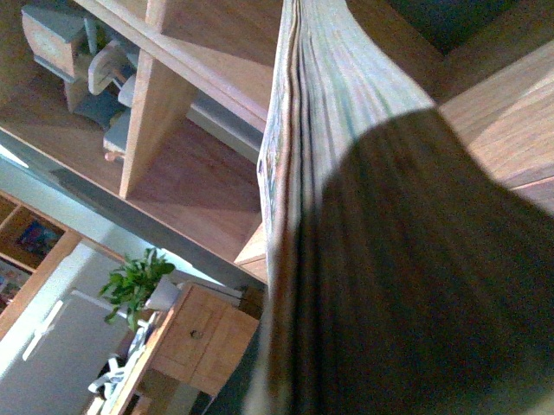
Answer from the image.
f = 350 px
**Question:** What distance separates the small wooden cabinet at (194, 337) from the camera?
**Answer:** 169 cm.

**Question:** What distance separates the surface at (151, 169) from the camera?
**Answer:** 95 cm.

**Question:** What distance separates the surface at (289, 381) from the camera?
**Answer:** 7 cm.

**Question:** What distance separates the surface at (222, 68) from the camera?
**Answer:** 37 cm.

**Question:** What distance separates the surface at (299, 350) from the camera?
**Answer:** 7 cm.

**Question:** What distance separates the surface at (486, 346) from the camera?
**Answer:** 8 cm.

